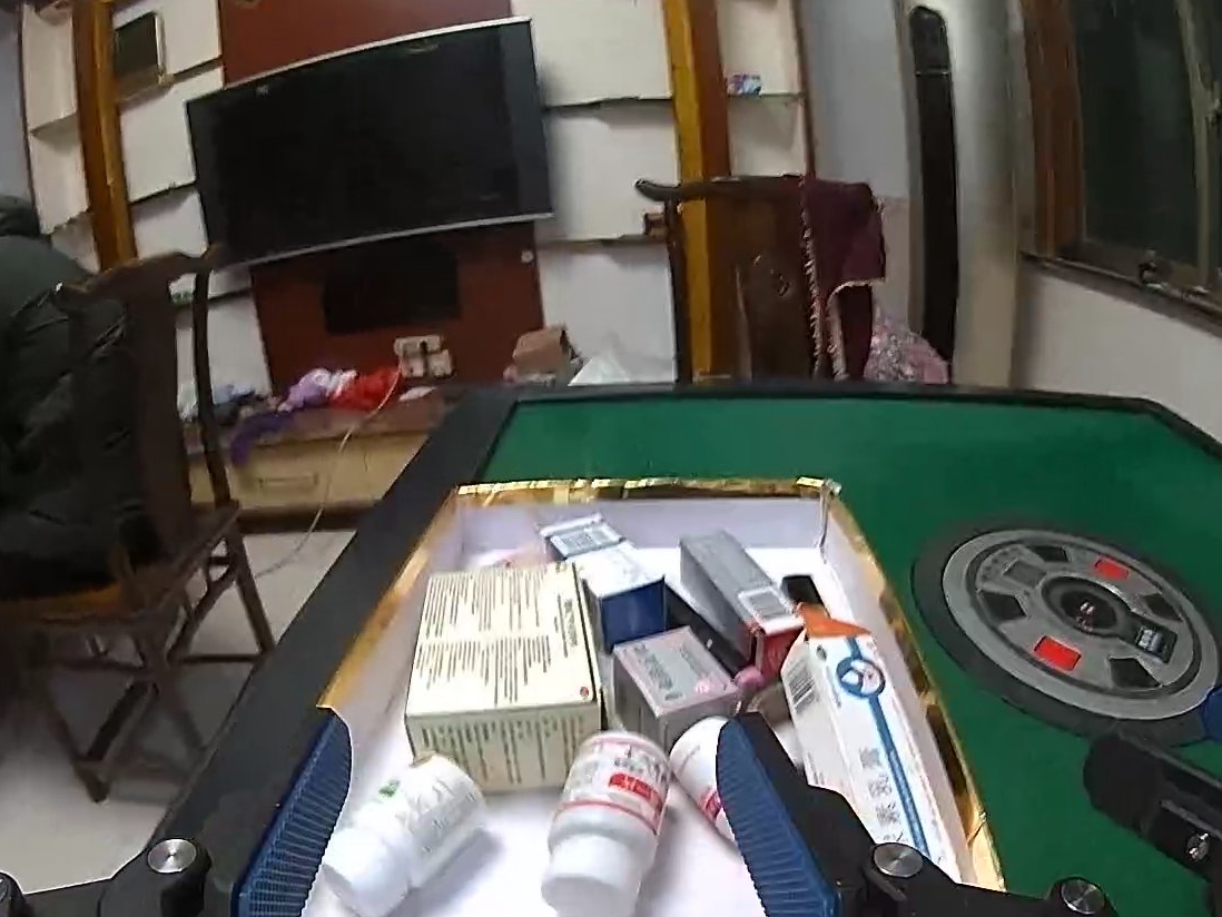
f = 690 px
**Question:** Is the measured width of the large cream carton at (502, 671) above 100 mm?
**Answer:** no

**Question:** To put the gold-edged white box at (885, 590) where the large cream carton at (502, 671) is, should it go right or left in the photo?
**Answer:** left

